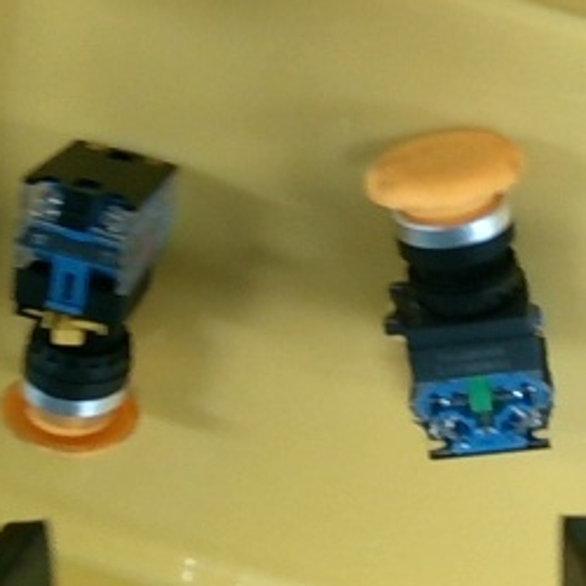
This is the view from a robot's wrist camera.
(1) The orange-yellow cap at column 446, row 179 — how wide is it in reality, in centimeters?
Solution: 3.5 cm
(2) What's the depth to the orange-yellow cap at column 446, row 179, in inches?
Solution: 8.2 in
